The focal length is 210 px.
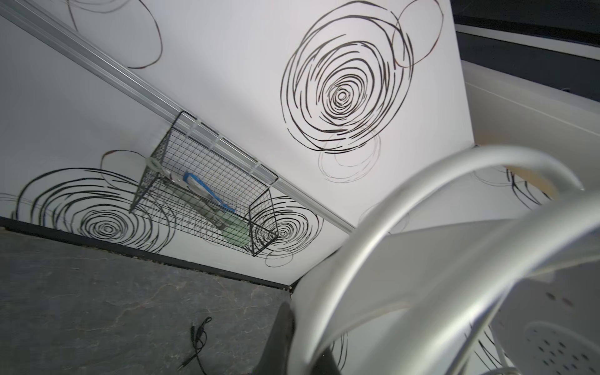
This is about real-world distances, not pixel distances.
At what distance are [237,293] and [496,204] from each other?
0.91m

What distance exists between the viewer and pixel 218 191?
1.775 ft

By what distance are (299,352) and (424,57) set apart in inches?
24.21

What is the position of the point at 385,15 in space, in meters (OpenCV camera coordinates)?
(0.173, -0.324, 0.414)

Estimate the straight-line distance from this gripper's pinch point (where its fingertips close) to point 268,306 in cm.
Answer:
84.1

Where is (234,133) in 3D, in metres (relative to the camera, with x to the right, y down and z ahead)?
(-0.149, -0.125, 0.491)

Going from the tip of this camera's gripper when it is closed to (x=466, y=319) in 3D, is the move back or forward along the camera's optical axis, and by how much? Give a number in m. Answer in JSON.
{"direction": "back", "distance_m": 0.024}

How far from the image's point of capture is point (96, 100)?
391mm

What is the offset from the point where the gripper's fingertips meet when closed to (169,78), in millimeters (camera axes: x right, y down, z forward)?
(-242, -248, 301)

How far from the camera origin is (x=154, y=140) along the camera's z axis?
1.519 feet

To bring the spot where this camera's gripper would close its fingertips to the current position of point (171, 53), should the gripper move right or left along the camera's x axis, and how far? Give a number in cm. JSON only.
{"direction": "left", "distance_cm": 22.4}

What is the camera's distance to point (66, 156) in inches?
17.19

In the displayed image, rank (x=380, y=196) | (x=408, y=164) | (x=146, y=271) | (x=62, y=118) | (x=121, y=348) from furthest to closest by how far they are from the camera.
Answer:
1. (x=380, y=196)
2. (x=408, y=164)
3. (x=146, y=271)
4. (x=121, y=348)
5. (x=62, y=118)

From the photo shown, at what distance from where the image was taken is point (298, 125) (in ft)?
1.70

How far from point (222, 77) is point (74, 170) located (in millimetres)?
382

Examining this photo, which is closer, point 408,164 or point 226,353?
point 226,353

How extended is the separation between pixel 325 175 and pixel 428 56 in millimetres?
370

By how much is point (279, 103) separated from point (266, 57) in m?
0.09

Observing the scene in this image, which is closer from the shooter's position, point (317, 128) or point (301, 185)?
point (317, 128)

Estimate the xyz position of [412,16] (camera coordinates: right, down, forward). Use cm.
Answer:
(23.4, -33.3, 42.8)

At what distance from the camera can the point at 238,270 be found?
83.5 cm

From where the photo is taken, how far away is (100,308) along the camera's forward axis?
0.47m

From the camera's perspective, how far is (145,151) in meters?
0.47

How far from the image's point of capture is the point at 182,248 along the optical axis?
682 mm

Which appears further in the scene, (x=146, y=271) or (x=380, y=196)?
(x=380, y=196)

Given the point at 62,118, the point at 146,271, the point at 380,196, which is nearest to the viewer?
the point at 62,118

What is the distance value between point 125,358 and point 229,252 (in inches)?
14.09
